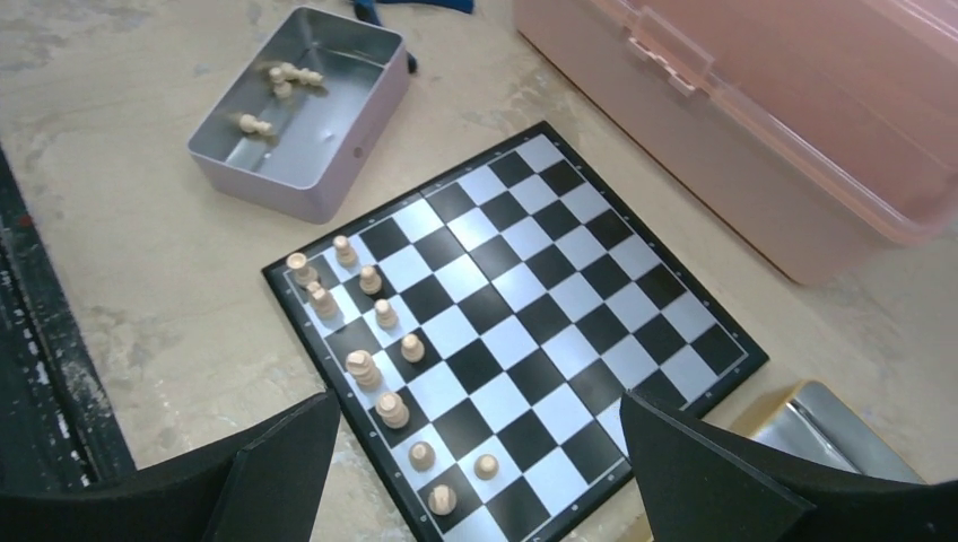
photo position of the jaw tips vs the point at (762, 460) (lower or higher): Higher.
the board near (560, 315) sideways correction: Right 6.1 centimetres.
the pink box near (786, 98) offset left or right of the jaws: Right 20.8 centimetres.
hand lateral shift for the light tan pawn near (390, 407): Left 5.5 centimetres.
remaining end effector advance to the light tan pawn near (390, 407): 8.2 centimetres.
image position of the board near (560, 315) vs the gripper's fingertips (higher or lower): Higher.
